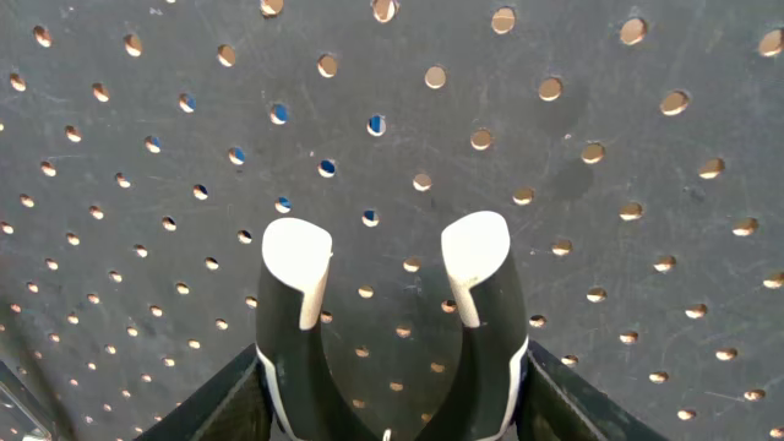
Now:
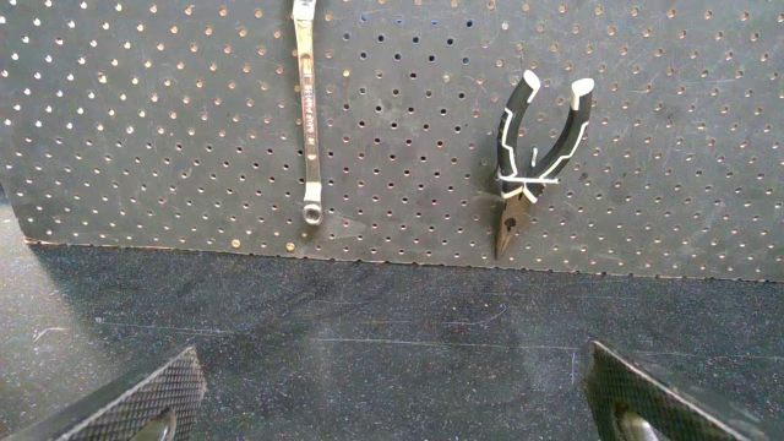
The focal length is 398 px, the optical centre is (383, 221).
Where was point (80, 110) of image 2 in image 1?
out of view
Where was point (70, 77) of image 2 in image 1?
out of view
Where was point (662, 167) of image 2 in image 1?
out of view
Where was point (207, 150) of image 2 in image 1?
out of view
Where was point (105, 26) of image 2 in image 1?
out of view
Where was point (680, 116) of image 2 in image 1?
out of view
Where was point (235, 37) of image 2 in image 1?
out of view
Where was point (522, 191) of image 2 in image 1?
out of view
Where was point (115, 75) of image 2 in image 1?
out of view
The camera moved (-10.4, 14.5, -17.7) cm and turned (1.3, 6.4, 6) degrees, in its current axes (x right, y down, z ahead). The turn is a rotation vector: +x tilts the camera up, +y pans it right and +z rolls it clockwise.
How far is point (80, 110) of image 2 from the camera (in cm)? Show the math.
Same point in image 1: out of view, so can't triangulate
Depth by eye ≈ 32.6 cm
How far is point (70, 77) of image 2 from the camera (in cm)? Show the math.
Same point in image 1: out of view, so can't triangulate
Depth by eye ≈ 31.4 cm
